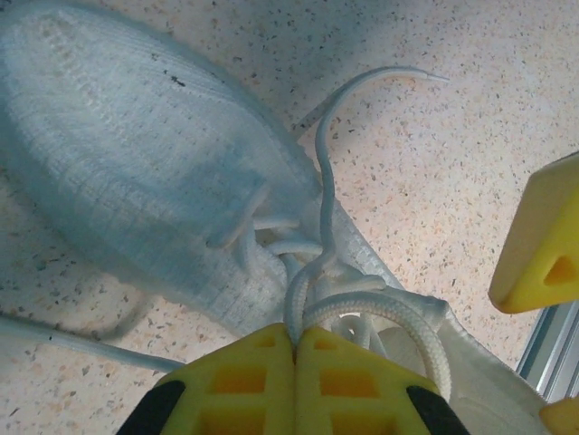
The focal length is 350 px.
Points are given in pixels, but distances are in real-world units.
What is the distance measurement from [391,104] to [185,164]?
14.1cm

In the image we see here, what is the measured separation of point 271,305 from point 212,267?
0.98 inches

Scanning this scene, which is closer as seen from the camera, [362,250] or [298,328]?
[298,328]

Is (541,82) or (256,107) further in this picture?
(541,82)

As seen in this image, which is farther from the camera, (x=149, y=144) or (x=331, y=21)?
(x=331, y=21)

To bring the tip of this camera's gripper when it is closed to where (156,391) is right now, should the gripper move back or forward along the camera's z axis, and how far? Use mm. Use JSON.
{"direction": "back", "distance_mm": 31}

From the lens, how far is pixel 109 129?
0.120 m

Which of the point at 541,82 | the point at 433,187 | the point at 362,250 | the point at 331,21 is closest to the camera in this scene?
the point at 362,250

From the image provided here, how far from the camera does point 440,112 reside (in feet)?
0.780

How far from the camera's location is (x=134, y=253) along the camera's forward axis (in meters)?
0.118

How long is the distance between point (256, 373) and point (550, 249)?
0.208 ft

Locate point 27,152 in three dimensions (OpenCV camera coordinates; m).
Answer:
(-0.080, -0.020, 0.106)

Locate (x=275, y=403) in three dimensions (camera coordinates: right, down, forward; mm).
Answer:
(-2, 31, 58)

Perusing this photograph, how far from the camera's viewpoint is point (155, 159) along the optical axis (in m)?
0.127

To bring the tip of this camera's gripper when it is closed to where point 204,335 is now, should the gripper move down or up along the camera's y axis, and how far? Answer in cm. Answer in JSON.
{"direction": "down", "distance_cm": 1.9}

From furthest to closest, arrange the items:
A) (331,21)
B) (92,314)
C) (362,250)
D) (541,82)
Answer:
(541,82)
(331,21)
(362,250)
(92,314)

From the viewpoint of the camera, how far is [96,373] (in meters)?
0.138

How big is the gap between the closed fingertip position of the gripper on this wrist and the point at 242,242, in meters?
0.038

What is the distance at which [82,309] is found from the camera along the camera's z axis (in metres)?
0.137

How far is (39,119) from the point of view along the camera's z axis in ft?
0.345

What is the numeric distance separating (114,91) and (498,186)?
26.3 centimetres

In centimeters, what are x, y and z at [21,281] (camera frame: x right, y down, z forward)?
(-9.9, 2.4, 12.8)

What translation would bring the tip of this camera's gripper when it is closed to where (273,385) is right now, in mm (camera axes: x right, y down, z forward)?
(-4, -4, -29)

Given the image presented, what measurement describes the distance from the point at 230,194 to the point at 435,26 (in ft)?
0.672

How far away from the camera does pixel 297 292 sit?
0.090 m

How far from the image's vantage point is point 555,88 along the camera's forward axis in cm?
31.0

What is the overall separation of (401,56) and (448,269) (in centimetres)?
14.2
